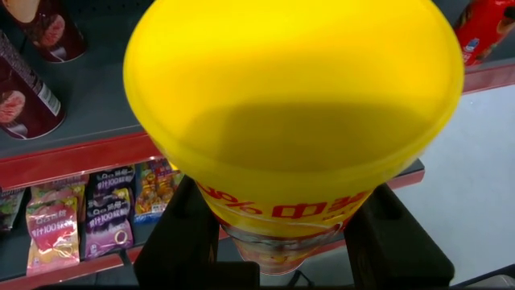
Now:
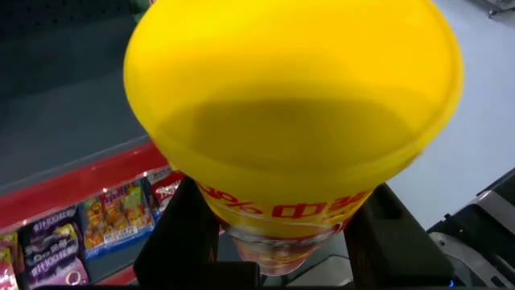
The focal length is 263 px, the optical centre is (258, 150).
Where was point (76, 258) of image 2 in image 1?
[125, 220]
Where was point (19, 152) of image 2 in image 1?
[104, 108]
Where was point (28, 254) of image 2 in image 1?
[90, 206]
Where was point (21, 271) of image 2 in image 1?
[82, 220]
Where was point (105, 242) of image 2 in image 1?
[153, 211]
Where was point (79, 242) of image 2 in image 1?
[131, 206]
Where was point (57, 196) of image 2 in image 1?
[127, 152]
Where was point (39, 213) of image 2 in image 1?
[110, 163]
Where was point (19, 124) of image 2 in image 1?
[108, 85]
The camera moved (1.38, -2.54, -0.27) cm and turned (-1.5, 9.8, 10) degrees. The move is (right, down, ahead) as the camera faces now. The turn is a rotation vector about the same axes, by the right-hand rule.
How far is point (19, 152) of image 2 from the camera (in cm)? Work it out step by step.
In image 1: (104, 108)
Lens distortion: small
Corrected for the turn = (104, 108) rotated by (1.5, -9.8, -10) degrees = (29, 130)
Shift in y = 130 - 152 = -22 px
Pixels from centre = 130 - 150 = -20 px
Depth = (focal length * move down - pixels from centre * move ahead) / shift = (263 * (-2.54) - (-20) * (-0.27)) / (-22) = (-668.02 - 5.4) / (-22) = -673.42 / (-22) = 30.6 cm
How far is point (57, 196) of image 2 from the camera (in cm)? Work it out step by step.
In image 1: (127, 152)
Lens distortion: small
Corrected for the turn = (127, 152) rotated by (1.5, -9.8, -10) degrees = (67, 174)
Shift in y = 174 - 196 = -22 px
Pixels from centre = 174 - 150 = 24 px
Depth = (focal length * move down - pixels from centre * move ahead) / shift = (263 * (-2.54) - 24 * (-0.27)) / (-22) = (-668.02 - (-6.48)) / (-22) = -661.54 / (-22) = 30.1 cm
